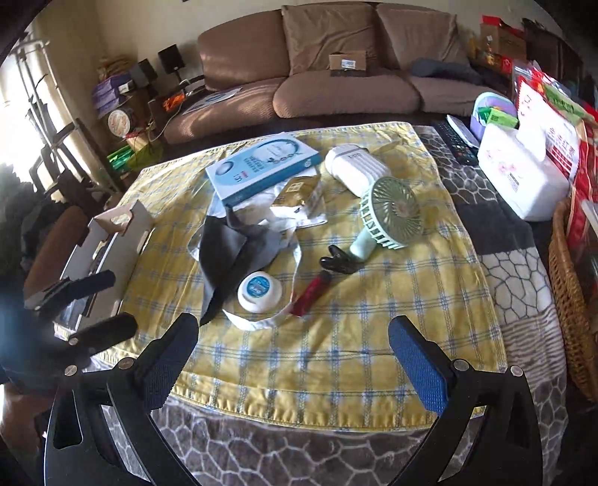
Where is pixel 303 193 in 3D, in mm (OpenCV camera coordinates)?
(13, -72, 293)

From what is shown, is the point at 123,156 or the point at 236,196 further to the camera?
the point at 123,156

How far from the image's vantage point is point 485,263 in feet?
0.682

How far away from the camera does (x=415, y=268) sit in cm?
22.9

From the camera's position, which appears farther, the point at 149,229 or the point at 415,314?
the point at 149,229

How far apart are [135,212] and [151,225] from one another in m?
0.048

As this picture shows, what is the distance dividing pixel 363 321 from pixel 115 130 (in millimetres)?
2032

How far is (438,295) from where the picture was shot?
0.204 m

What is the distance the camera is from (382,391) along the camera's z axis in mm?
162

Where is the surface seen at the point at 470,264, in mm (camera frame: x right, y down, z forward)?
(207, 18, 211)

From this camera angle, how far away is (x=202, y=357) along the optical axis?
0.689 feet

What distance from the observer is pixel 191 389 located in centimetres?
19.2

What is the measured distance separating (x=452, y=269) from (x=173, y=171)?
617mm

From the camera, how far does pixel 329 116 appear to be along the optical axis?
2.773 ft

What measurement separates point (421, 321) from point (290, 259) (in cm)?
16.2

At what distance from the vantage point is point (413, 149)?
1.185ft

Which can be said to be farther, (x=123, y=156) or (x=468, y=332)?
(x=123, y=156)

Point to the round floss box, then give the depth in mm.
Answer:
(259, 290), 238 mm
